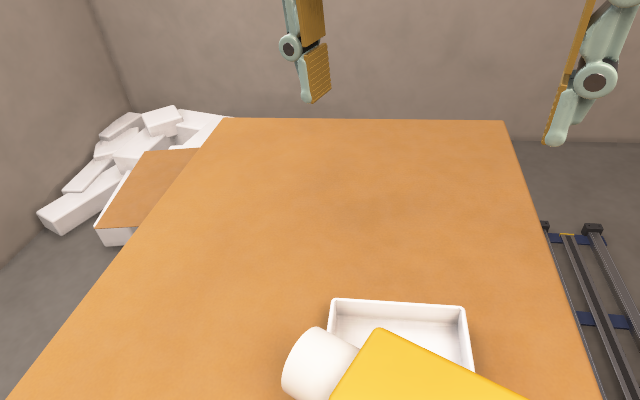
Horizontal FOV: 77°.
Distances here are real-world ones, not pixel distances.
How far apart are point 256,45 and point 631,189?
2.272 m

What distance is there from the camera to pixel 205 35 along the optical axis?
8.294 ft

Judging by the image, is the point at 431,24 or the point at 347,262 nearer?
the point at 347,262

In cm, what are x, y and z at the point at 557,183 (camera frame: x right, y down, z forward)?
(131.2, -9.1, 222.0)

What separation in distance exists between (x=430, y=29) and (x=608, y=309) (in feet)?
5.368

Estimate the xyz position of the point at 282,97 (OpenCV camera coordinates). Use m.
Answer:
(-0.252, -0.689, 2.701)

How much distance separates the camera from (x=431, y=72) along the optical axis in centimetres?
241.9

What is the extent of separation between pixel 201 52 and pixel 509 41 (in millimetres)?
1860

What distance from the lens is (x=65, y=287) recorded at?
1916 millimetres

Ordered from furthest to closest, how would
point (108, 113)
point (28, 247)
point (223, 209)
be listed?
point (108, 113) > point (28, 247) > point (223, 209)

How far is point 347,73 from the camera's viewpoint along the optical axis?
2516mm

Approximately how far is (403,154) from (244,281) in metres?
0.623

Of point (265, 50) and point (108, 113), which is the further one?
point (108, 113)

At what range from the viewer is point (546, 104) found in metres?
2.415

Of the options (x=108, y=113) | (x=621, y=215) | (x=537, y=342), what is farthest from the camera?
(x=108, y=113)

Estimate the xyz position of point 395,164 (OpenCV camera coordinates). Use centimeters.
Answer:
(22.1, -10.4, 117.7)

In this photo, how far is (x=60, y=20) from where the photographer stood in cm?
232.6

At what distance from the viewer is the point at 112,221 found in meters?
1.112

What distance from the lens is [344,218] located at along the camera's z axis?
100.9 cm

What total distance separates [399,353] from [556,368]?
13.61 inches

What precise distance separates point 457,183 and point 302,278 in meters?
0.508

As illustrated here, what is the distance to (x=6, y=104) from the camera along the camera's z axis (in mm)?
2034

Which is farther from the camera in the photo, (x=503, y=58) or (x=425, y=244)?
(x=503, y=58)
